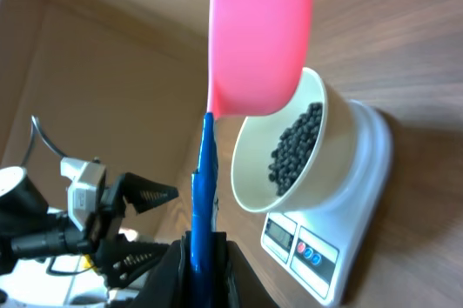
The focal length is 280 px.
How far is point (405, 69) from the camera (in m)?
0.302
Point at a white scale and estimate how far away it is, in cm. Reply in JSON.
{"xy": [314, 241], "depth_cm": 31.5}
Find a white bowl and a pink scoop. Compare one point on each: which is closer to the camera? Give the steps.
White bowl: pixel (316, 184), depth ≈ 25.8 cm
Pink scoop: pixel (258, 22), depth ≈ 10.7 cm
Depths: 10.7 < 25.8
Closer to the camera: pink scoop
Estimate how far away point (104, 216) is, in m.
0.348
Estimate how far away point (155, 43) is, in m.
0.986
